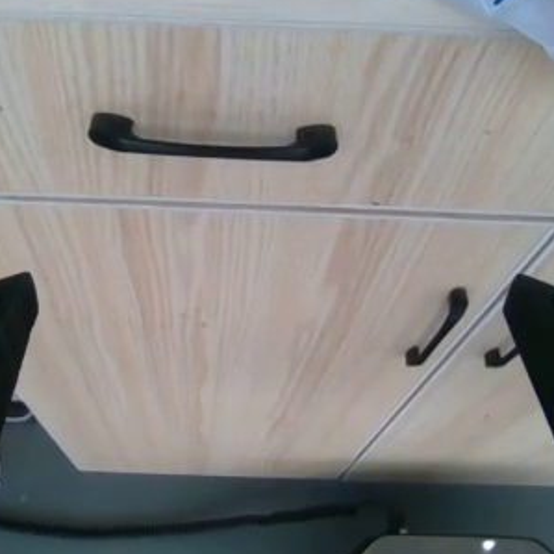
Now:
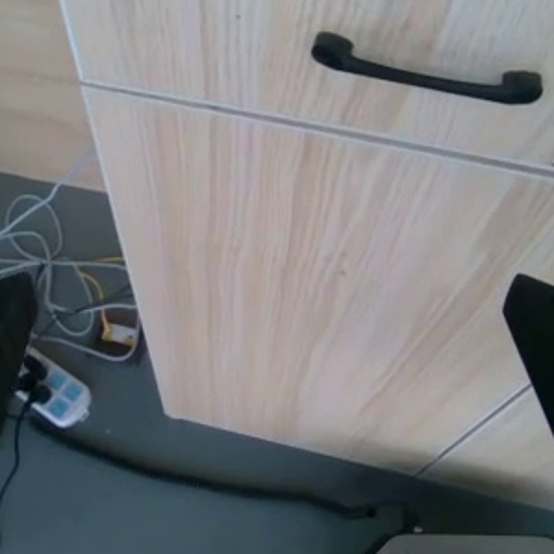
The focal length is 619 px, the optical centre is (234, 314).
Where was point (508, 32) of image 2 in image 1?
[287, 91]
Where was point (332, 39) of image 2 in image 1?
[108, 120]
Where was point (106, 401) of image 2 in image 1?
[14, 467]
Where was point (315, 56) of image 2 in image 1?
[95, 141]
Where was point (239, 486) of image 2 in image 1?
[168, 526]
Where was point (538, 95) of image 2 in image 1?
[335, 147]
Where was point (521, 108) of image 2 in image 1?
[323, 160]
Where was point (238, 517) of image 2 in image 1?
out of view
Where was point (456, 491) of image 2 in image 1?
[382, 485]
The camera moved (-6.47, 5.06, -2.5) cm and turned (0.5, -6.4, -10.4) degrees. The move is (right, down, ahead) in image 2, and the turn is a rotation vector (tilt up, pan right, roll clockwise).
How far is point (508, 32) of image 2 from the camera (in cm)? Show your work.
Match in image 1: (287, 91)
Lens distortion: small
Corrected for the turn = (287, 91) rotated by (-0.5, 6.4, 10.4) degrees = (397, 113)
Disparity in x = 397 - 508 = -111 px
Pixels from centre = 397 - 234 = 163 px
Depth = (focal length * move right - pixels from centre * move ahead) / disparity = (619 * (-6.47) - 163 * (-2.5)) / (-111) = (-4004.93 - (-407.5)) / (-111) = -3597.43 / (-111) = 32.4 cm
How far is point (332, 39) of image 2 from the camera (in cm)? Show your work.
Match in image 1: (108, 120)
Lens distortion: small
Corrected for the turn = (108, 120) rotated by (-0.5, 6.4, 10.4) degrees = (214, 115)
Disparity in x = 214 - 332 = -118 px
Pixels from centre = 214 - 234 = -20 px
Depth = (focal length * move right - pixels from centre * move ahead) / disparity = (619 * (-6.47) - (-20) * (-2.5)) / (-118) = (-4004.93 - 50) / (-118) = -4054.93 / (-118) = 34.4 cm
